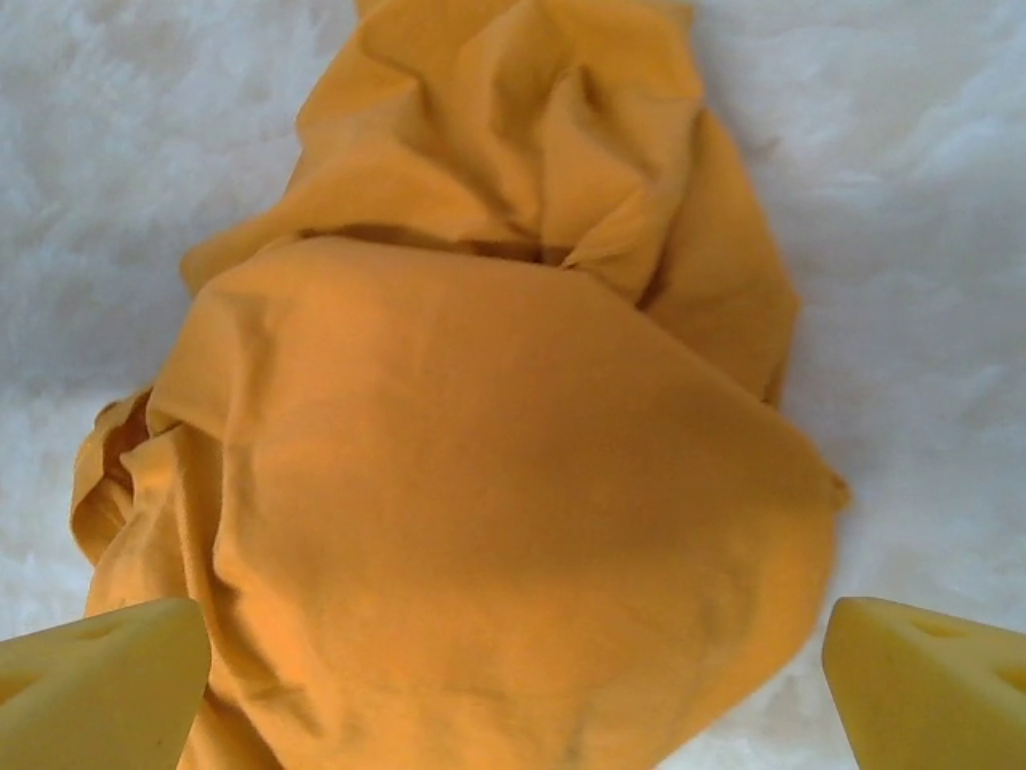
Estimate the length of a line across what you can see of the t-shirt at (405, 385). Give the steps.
Physical size ≈ 21.3 cm
Endpoints: (153, 385), (781, 385)
Apparent size = 781 - 153 = 628 px
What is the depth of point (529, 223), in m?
0.214
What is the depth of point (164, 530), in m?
0.195
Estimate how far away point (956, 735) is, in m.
0.068
